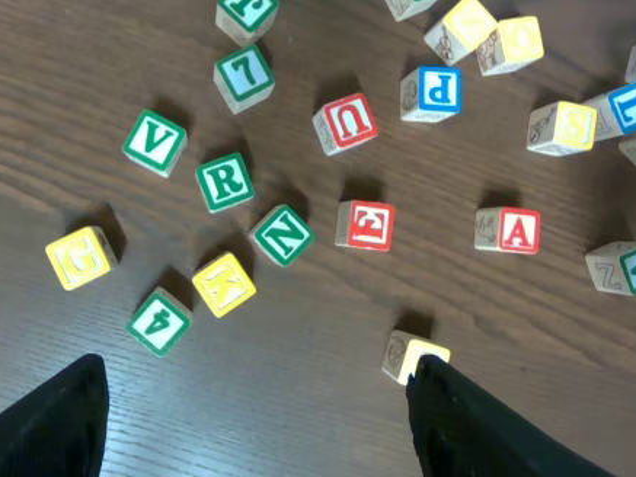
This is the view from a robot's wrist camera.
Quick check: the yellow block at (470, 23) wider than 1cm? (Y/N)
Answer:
Y.
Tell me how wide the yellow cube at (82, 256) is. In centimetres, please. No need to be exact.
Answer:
Roughly 3cm.
